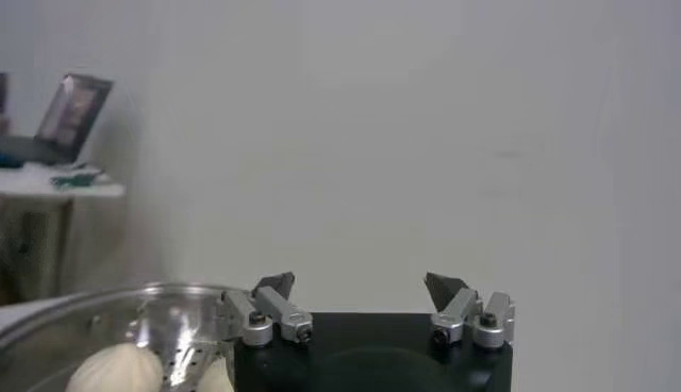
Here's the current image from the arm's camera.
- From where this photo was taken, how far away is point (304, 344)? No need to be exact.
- Around 6 inches.
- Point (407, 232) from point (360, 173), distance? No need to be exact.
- Around 5 inches.
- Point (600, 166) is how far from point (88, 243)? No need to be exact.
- Around 59 inches.
